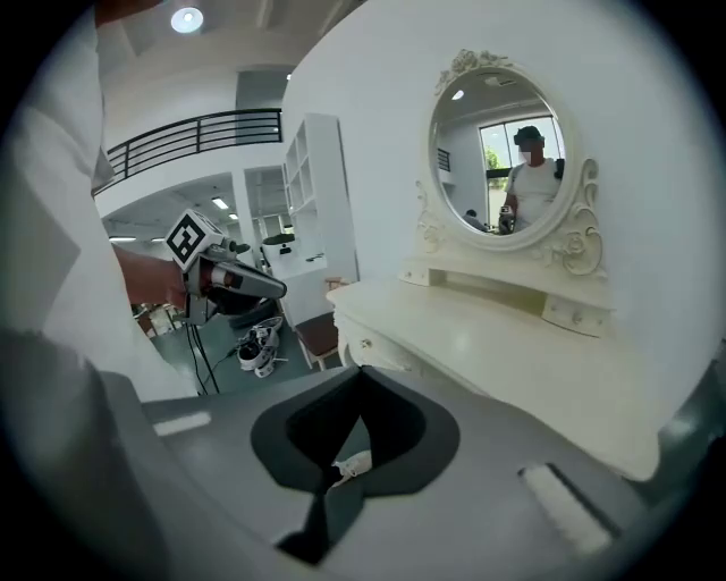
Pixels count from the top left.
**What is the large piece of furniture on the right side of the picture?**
A cream-colored dressing table

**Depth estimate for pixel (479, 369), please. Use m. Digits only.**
0.274

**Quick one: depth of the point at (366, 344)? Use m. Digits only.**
0.559

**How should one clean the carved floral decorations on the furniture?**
Dust them gently with a soft brush or cloth so that the raised details are not damaged.

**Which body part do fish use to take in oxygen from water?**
Most fish use their gills to take in oxygen from water.

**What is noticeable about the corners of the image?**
They are dark, with a fisheye-style vignette

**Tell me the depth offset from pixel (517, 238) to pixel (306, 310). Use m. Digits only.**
0.985

